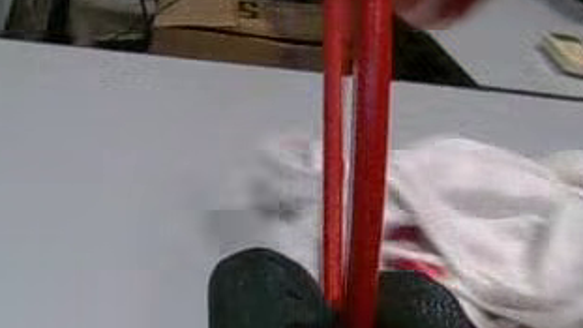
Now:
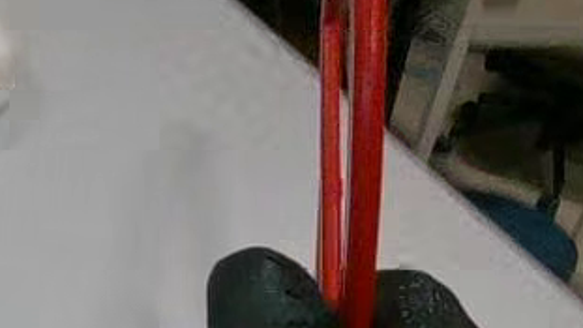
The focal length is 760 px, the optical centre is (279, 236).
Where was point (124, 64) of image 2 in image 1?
out of view
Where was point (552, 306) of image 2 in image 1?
out of view
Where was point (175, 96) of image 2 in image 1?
out of view
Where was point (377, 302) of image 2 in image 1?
on the gripper
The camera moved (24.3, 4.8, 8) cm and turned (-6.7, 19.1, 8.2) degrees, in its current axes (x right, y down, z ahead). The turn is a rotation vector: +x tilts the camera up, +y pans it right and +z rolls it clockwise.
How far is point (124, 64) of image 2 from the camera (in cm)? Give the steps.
Match in image 1: out of view, so can't triangulate
Depth ≈ 48.1 cm
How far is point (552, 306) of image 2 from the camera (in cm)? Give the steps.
Match in image 1: out of view, so can't triangulate
Depth ≈ 35.4 cm
